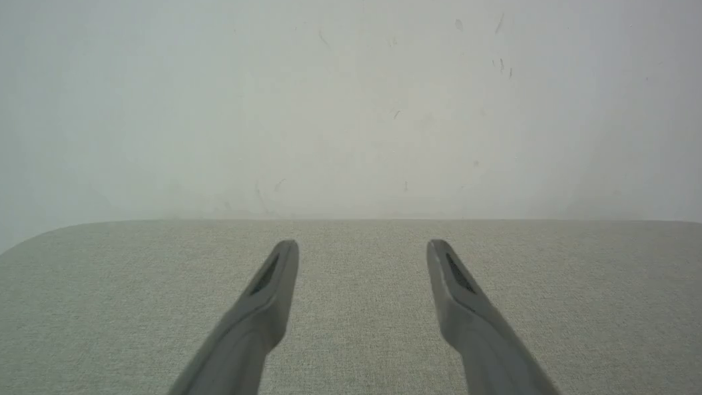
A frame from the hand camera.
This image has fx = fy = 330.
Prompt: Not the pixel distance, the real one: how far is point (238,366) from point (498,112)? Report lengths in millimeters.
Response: The distance is about 587 millimeters.

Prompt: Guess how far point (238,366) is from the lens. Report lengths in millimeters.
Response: Looks like 65 millimeters.

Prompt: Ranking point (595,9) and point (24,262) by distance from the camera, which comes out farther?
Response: That's point (595,9).

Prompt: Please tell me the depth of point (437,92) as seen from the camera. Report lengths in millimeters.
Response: The depth is 539 millimeters.

